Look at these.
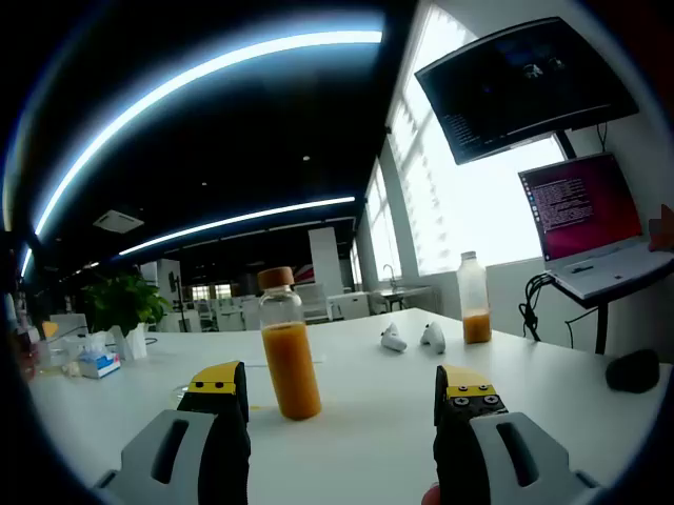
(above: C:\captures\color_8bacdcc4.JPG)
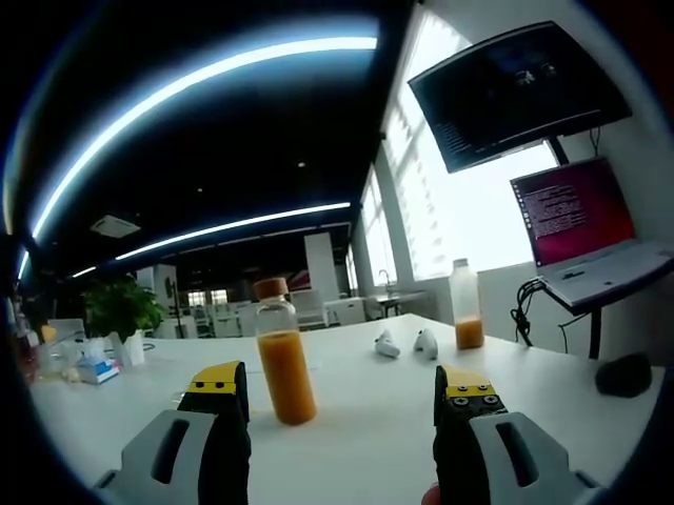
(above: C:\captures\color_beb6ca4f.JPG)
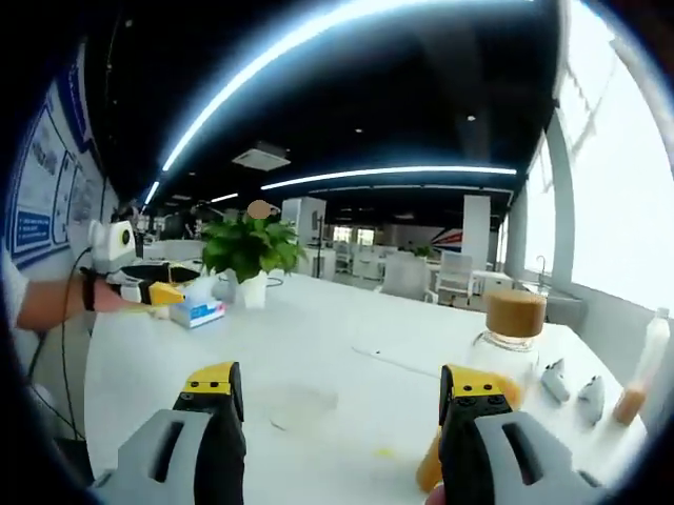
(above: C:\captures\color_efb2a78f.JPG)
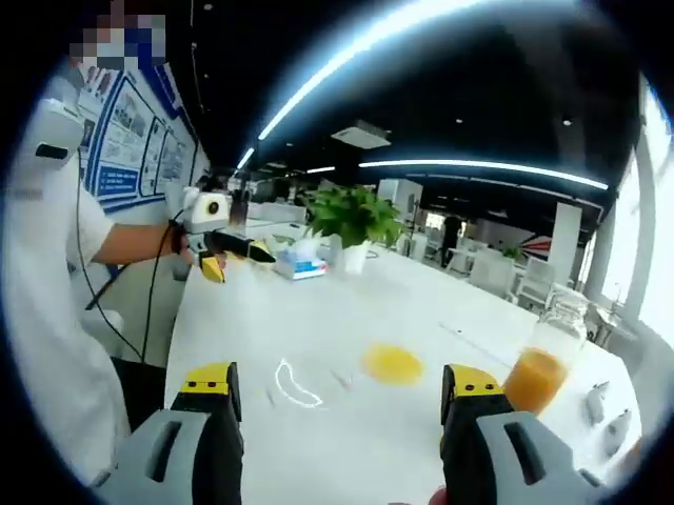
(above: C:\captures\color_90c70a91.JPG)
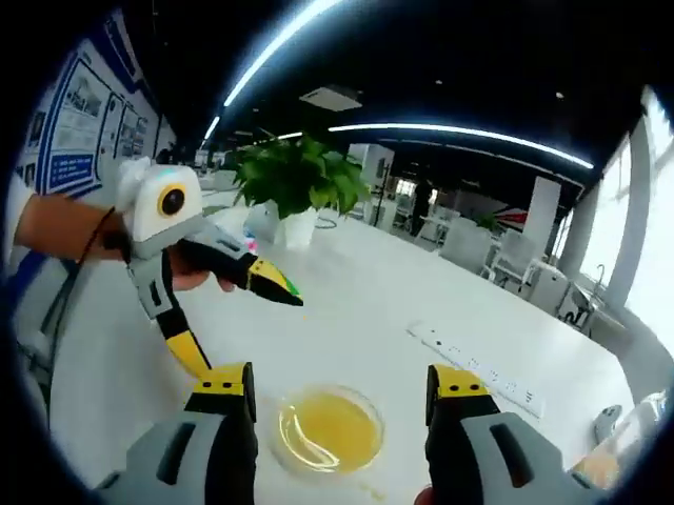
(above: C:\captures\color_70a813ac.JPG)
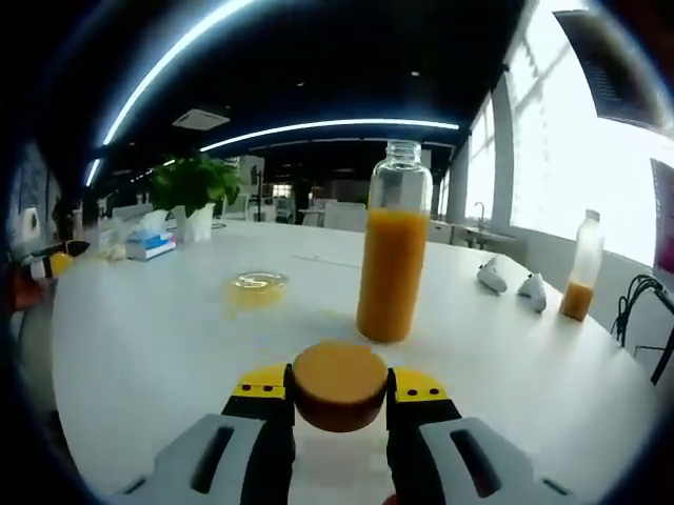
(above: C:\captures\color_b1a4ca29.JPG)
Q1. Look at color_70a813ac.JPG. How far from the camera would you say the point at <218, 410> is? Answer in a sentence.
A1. Relative to the camera, the point at <218, 410> sits at a depth of 0.06 meters.

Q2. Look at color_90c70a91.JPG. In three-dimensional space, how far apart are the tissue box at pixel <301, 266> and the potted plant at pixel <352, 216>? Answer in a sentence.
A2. The potted plant at pixel <352, 216> lies at a distance from the tissue box at pixel <301, 266> of about 0.23 meters.

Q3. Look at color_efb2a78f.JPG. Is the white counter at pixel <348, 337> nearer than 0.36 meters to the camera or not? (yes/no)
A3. no

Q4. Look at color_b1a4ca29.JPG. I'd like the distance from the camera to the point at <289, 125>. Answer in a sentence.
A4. The range from the camera to the point at <289, 125> is 3.88 meters.

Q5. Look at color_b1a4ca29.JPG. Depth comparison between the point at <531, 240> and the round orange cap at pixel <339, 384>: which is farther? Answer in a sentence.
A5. From the camera's viewpoint, the farther of the point at <531, 240> and the round orange cap at pixel <339, 384> is the point at <531, 240>.

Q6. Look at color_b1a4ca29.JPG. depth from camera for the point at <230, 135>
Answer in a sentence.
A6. The picture puts the point at <230, 135> at a depth of 4.03 meters.

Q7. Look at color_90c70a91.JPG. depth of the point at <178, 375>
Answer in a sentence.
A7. The depth of the point at <178, 375> is 0.19 meters.

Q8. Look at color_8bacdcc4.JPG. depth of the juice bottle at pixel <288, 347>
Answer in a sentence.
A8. The juice bottle at pixel <288, 347> lies at roughly 0.28 meters from the camera.

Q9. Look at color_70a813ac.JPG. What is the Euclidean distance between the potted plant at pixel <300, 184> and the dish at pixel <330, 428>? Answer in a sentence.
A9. As the crow flies, the potted plant at pixel <300, 184> to the dish at pixel <330, 428> is 0.47 meters.

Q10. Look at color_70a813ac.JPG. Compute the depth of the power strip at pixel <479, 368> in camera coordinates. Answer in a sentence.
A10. The z-distance from the camera to the power strip at pixel <479, 368> is 0.28 meters.

